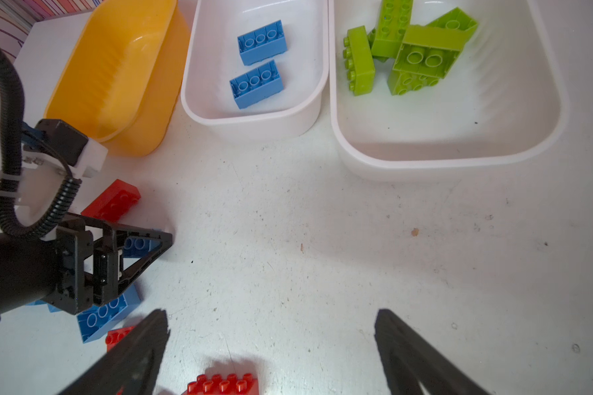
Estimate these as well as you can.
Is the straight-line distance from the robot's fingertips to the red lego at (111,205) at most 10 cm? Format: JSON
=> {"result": false}
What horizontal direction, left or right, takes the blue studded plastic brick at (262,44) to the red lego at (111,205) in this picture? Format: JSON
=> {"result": "left"}
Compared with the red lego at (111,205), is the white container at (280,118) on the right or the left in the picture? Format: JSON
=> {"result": "right"}
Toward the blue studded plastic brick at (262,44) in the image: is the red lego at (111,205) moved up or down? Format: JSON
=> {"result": "up"}
